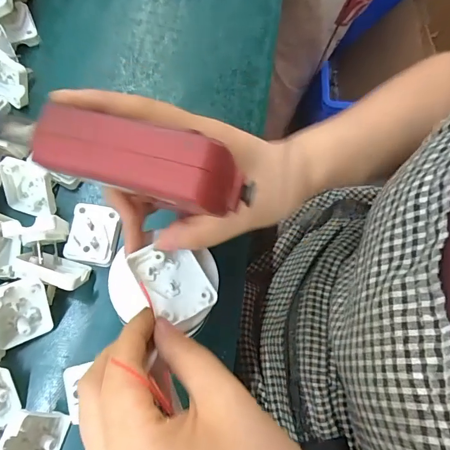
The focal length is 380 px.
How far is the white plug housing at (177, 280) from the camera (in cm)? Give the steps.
Edges: (149, 244), (190, 319)
Actual size ~ 5.1 cm
Size in the image = sqrt((190 - 149)**2 + (319 - 244)**2) = 85 px
Depth = focal length * actual size / size in the image = 380 * 5.1 / 85 = 22.8 cm
